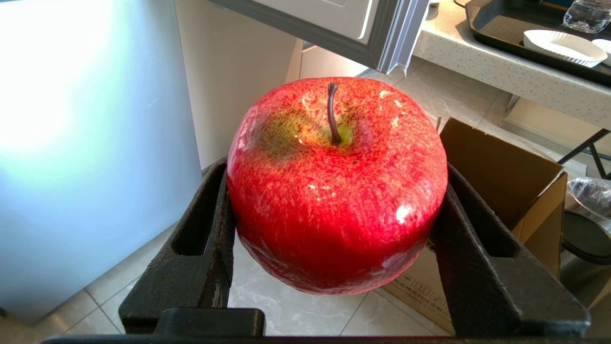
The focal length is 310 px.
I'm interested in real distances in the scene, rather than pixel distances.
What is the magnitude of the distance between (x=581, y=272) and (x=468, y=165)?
45.7 cm

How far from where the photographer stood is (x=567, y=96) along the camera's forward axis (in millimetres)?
400

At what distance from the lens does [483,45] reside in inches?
17.68

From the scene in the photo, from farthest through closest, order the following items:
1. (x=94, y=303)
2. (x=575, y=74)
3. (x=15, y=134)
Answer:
(x=94, y=303) > (x=15, y=134) > (x=575, y=74)

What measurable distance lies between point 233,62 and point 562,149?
5.993ft

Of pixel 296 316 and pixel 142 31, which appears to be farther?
pixel 296 316

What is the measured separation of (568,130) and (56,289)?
2.324 metres

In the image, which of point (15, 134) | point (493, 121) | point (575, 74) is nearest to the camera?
point (575, 74)

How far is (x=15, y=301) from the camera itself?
2.522 feet

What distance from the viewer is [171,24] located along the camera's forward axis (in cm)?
72.7

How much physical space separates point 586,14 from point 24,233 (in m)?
1.214

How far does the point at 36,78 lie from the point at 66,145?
0.157 m

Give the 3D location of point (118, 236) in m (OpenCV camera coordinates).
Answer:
(-0.567, 0.190, 0.921)

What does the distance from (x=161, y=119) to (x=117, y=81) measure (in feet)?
0.530

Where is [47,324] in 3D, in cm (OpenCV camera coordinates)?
(-73.4, 43.0, 86.5)

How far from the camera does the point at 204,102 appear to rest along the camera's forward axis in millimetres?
1027

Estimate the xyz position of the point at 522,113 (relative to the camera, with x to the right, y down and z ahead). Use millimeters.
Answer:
(1204, -332, 1691)

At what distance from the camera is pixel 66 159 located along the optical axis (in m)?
0.686

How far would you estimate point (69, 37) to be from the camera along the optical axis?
1.903ft

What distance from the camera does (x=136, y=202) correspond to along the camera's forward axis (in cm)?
90.9

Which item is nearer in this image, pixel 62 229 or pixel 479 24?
pixel 479 24

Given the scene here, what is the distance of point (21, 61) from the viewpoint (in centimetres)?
54.3

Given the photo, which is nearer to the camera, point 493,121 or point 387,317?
point 387,317
